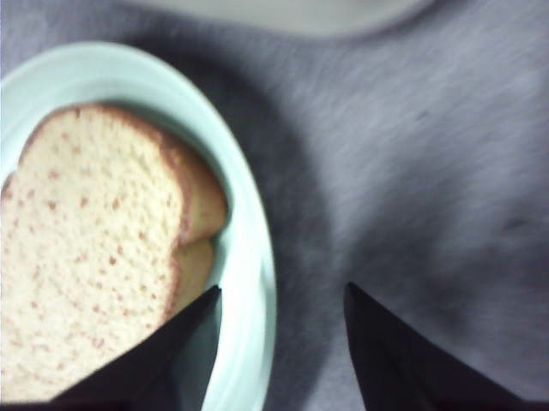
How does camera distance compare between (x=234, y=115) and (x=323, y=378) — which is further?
(x=234, y=115)

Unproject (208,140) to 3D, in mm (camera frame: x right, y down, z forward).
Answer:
(-28, -24, 147)

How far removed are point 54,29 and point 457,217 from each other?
217 mm

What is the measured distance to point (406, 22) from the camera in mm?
131

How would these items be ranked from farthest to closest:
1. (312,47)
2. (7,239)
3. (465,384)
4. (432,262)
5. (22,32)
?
1. (22,32)
2. (7,239)
3. (312,47)
4. (432,262)
5. (465,384)

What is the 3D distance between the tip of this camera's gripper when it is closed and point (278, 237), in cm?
2.8

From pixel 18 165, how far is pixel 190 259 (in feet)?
0.327

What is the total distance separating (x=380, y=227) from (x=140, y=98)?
0.363ft

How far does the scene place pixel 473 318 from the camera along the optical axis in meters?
0.119

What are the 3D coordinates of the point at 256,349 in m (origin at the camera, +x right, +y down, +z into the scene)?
(-0.009, 0.054, 0.143)

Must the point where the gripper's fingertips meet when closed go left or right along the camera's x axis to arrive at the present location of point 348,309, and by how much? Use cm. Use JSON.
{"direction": "right", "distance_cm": 1.8}

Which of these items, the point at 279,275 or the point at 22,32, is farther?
the point at 22,32

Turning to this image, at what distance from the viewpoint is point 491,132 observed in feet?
0.394

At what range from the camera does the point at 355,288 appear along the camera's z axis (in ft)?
0.381

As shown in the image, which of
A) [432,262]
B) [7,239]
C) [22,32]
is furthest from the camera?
[22,32]

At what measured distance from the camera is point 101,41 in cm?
19.1

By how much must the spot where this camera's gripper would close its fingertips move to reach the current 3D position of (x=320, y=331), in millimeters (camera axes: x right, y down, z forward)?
(13, 16, 14)

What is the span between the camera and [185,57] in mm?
169

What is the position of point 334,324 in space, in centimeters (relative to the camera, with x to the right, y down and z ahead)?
(1.8, 4.2, 13.6)

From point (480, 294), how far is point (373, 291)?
0.105ft

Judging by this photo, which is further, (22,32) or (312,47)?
(22,32)

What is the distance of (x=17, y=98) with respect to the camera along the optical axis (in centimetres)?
17.9

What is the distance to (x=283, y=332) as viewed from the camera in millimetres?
142

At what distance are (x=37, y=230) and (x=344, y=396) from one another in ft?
0.469

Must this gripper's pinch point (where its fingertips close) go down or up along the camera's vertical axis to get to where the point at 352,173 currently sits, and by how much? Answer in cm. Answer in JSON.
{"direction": "up", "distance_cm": 4.1}

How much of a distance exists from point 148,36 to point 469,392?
18.2 cm

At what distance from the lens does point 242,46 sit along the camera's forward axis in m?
0.156
